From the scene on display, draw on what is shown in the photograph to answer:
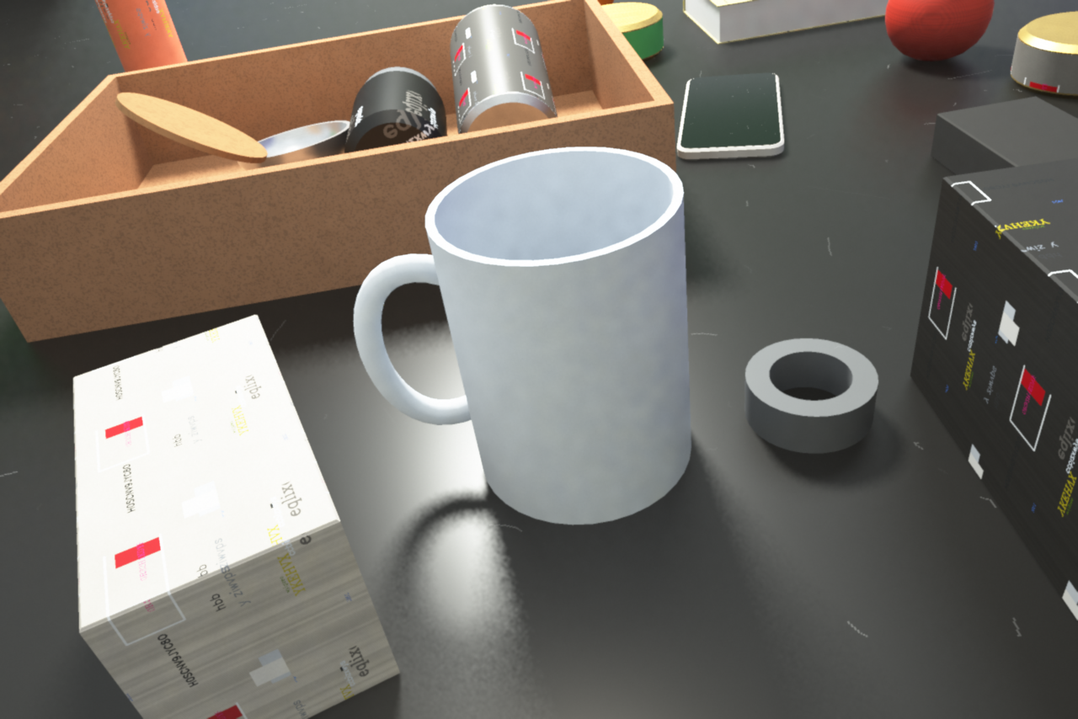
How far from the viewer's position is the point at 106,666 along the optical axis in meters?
0.218

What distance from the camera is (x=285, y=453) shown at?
0.254 meters

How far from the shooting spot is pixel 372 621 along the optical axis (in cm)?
25.3

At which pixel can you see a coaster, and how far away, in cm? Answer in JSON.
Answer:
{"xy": [190, 128], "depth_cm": 50.7}

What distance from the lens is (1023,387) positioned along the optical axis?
0.266 meters

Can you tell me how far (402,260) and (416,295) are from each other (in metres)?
0.173

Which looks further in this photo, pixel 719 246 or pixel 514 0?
pixel 514 0

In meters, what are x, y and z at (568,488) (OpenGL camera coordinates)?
(0.010, -0.047, -0.302)

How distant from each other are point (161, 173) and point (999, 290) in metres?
0.609

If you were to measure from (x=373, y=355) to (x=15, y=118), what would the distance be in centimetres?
76.3

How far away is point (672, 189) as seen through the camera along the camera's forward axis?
280 millimetres

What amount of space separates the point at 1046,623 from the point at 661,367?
141mm

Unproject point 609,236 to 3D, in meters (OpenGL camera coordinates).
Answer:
(0.028, 0.049, -0.329)

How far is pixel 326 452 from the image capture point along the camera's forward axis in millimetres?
365

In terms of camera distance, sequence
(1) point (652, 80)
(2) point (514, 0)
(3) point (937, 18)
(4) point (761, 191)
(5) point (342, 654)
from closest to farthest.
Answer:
1. (5) point (342, 654)
2. (1) point (652, 80)
3. (4) point (761, 191)
4. (3) point (937, 18)
5. (2) point (514, 0)

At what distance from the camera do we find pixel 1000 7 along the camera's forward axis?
72.7 cm

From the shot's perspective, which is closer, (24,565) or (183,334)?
(24,565)

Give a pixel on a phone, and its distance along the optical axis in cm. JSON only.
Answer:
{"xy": [731, 118], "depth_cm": 58.6}

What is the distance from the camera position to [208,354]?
12.00 inches
